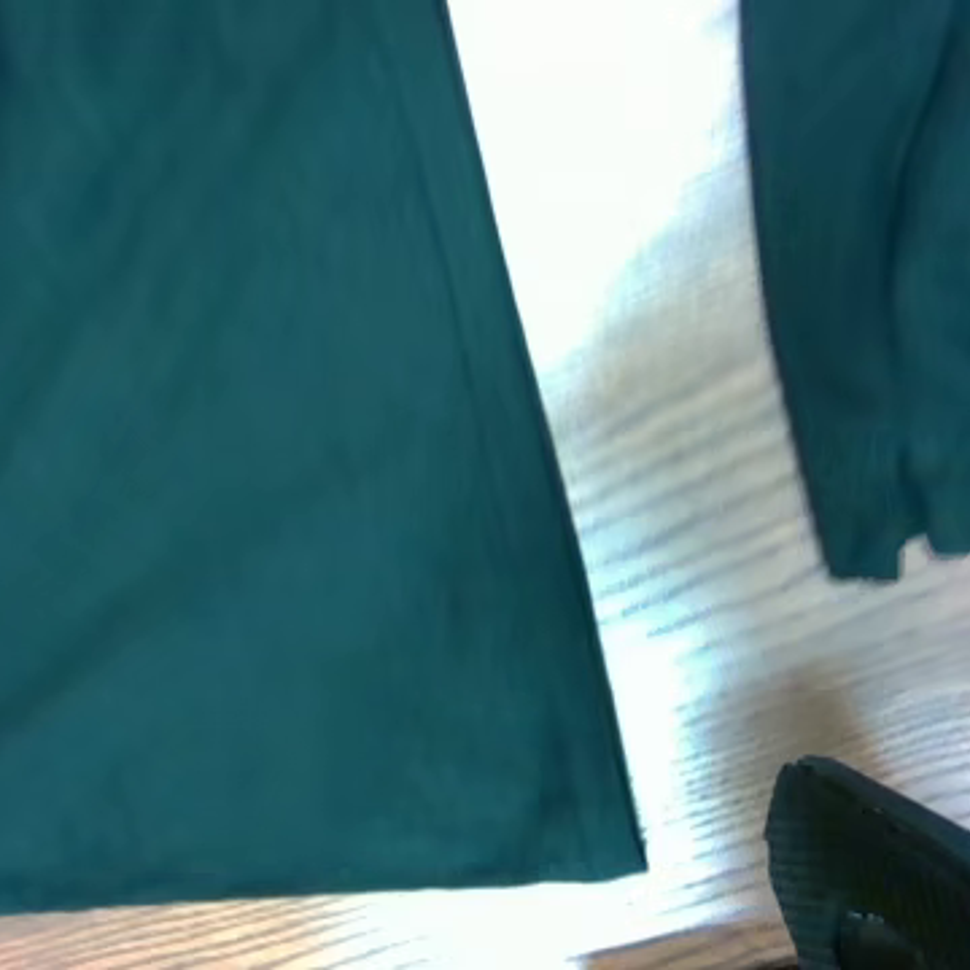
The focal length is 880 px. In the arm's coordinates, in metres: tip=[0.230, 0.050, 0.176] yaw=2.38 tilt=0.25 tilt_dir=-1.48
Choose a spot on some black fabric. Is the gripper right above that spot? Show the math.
Black fabric: pixel (925, 103)
Where the gripper would land: (475, 436)
Offset right in the picture: about 0.113 m
Offset up in the picture: about 0.095 m
Picture right, in the arm's axes = (cos(yaw), sin(yaw)) = (cos(2.38), sin(2.38)) = (-0.724, 0.690)
Picture up, in the arm's axes = (-sin(yaw), cos(yaw)) = (-0.690, -0.724)
Move = offset right * picture right + offset up * picture up = 0.113 * (-0.724, 0.690) + 0.095 * (-0.690, -0.724) = (-0.147, 0.009) m
Goal = tip + move = (0.230, 0.050) + (-0.147, 0.009) = (0.083, 0.059) m
Length of the move = sqrt((-0.147)^2 + 0.009^2) = 0.147 m
Lined up (within 0.02 m)? 0.147 >= 0.02, so no
